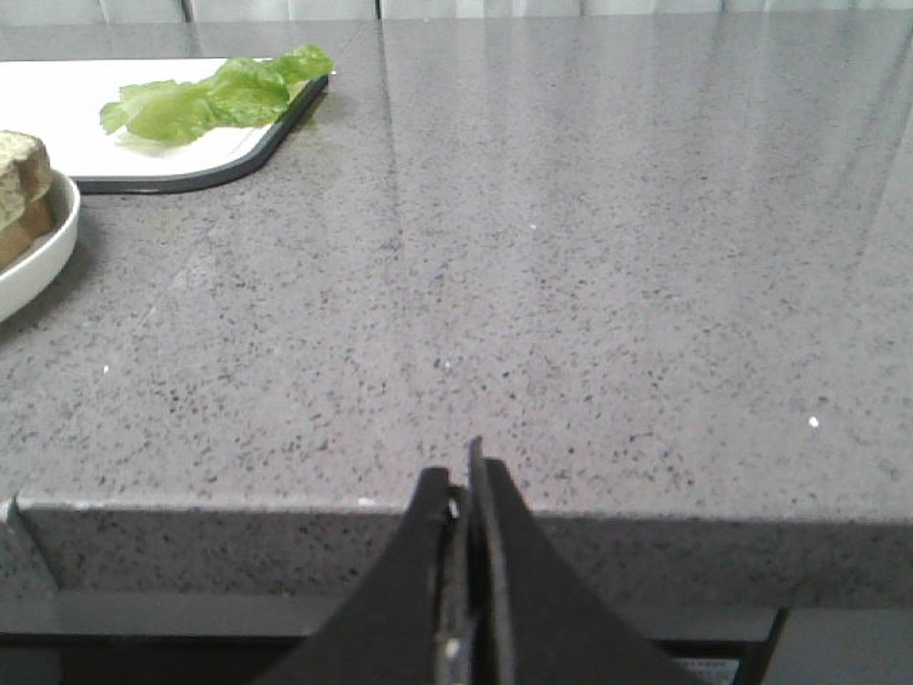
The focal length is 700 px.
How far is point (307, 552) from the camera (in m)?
0.19
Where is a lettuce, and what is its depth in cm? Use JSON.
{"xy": [248, 92], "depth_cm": 42.9}
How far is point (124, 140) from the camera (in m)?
0.41
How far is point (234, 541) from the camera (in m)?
0.19
